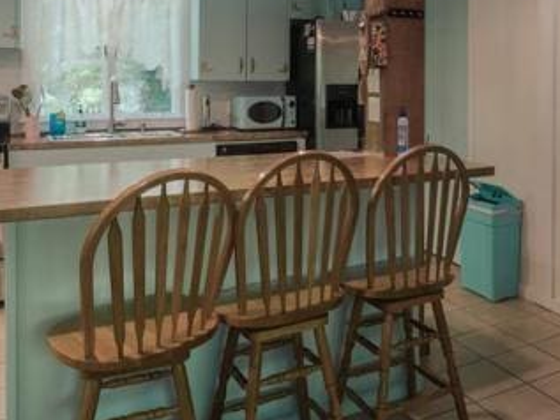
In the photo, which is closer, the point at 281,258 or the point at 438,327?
the point at 281,258

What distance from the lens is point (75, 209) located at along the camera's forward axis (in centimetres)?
188

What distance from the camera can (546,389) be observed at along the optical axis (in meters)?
2.70

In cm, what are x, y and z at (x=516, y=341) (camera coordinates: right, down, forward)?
(125, 69, 323)

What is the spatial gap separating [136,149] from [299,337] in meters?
2.45

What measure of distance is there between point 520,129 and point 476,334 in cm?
134

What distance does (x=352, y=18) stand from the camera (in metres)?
4.84

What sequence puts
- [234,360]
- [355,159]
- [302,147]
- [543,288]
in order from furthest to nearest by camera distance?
[302,147] → [543,288] → [355,159] → [234,360]

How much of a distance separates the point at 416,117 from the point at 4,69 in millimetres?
2920

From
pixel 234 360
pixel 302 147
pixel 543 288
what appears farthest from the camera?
pixel 302 147

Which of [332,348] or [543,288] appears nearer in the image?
[332,348]

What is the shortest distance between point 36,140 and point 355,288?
2721 mm

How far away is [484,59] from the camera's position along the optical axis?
13.2 ft

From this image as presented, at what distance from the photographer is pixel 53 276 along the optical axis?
2035 millimetres

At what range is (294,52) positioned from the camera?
5008mm

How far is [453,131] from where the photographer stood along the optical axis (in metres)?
4.57

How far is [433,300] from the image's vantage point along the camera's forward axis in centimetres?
225

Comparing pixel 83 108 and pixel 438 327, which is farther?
pixel 83 108

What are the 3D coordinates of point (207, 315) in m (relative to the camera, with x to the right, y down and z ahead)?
(-0.20, 0.30, 1.87)

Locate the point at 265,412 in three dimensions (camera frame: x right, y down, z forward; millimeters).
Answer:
(-45, 751, 2387)

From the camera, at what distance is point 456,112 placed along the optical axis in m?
4.50

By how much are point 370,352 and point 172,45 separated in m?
3.31

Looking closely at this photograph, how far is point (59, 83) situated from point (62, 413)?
10.2ft
